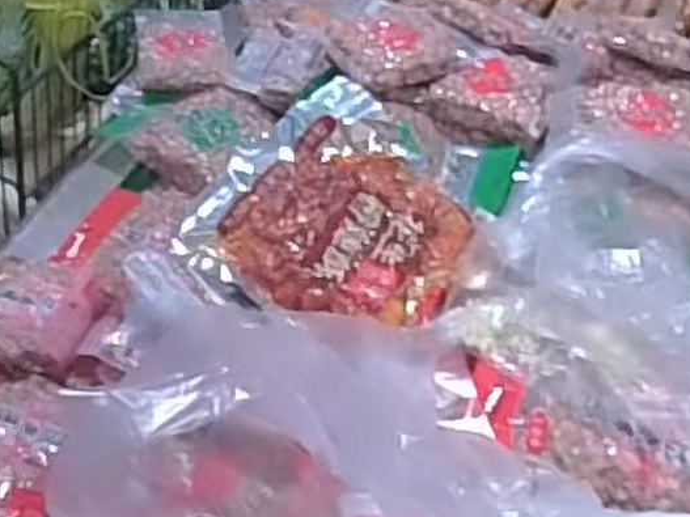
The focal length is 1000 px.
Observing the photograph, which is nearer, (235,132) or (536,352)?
(536,352)

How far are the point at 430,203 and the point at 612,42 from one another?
0.24 m

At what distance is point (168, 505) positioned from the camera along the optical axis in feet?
2.27

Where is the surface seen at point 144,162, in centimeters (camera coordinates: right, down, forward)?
(-19.1, -9.1, 93.1)

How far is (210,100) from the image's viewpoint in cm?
98.8

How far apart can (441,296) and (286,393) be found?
0.638 ft

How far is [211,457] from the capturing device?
2.269 feet

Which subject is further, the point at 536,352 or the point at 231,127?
the point at 231,127

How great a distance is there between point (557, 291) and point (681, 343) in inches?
3.24

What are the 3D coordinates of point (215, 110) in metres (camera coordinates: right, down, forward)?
(-0.130, -0.148, 0.978)

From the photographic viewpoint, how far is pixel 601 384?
71.0 cm

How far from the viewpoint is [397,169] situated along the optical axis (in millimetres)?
816

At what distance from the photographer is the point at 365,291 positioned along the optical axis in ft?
2.49

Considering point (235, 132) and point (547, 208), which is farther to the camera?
point (235, 132)

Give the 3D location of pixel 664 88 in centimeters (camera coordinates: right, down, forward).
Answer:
(27.3, -14.9, 89.8)

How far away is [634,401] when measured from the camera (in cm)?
70.6

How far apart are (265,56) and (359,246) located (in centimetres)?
30.3

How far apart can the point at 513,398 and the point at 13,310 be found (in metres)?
0.39

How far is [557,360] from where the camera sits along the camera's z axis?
2.357ft

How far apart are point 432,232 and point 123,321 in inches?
9.76

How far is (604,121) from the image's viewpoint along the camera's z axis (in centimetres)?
87.1
